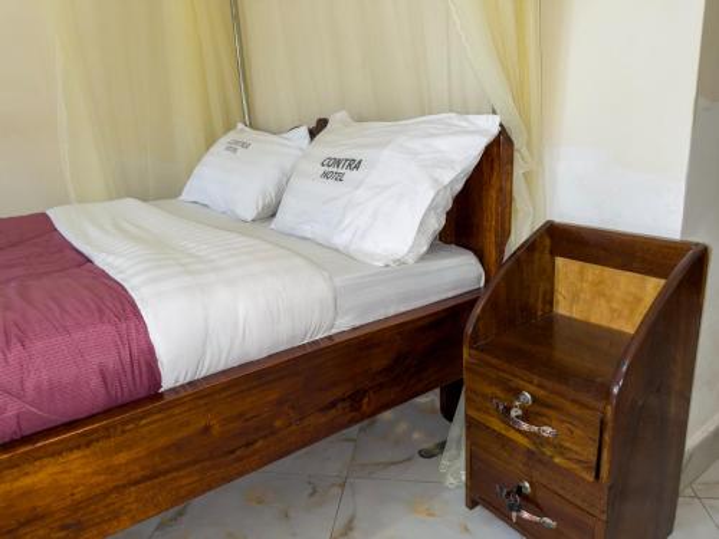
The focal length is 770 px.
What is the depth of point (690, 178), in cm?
172.0
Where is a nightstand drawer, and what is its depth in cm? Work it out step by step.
Pixel: (535, 418)
Edges: (465, 377), (598, 454)
Size in the image = √((598 − 465)² + (454 − 377)²) = 154 px
Actual size ≈ 33.3 cm
Distance = focal length × actual size / size in the image = 770 × 33.3 / 154 = 166.5 cm
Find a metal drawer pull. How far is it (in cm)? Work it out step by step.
Pixel: (518, 414)
Edges: (492, 398), (552, 437)
Size in the image = √((552 − 492)² + (437 − 398)²) = 72 px
Actual size ≈ 15.8 cm
Distance = focal length × actual size / size in the image = 770 × 15.8 / 72 = 169.0 cm
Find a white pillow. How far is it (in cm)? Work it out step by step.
Pixel: (381, 184)
Edges: (275, 227), (496, 132)
Size in the image = √((496 − 275)² + (227 − 132)²) = 241 px
Actual size ≈ 61.9 cm
Distance = focal length × actual size / size in the image = 770 × 61.9 / 241 = 197.8 cm
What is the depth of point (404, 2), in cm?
220.4
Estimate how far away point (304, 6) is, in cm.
268.1
